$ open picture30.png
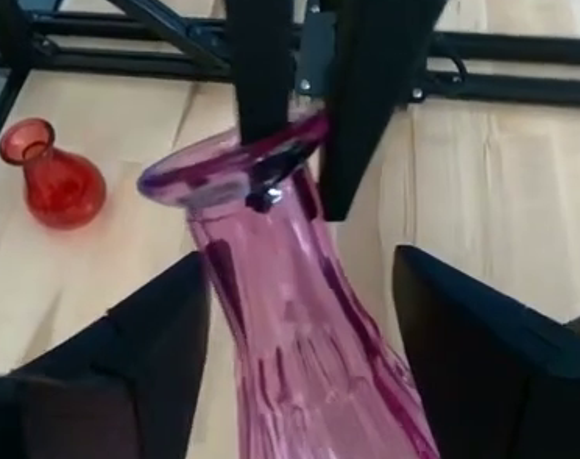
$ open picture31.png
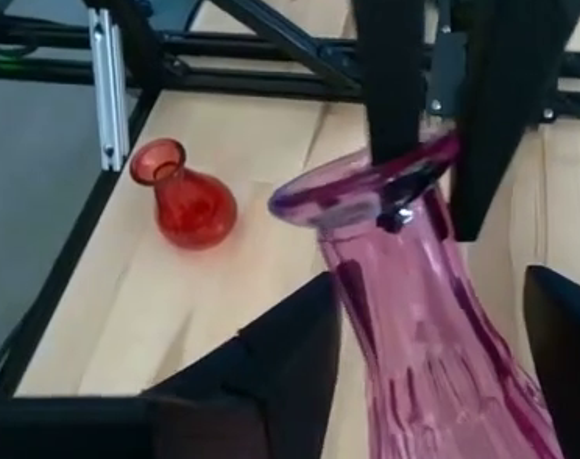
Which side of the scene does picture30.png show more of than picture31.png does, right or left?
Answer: right
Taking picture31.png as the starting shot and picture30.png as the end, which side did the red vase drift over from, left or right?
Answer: right
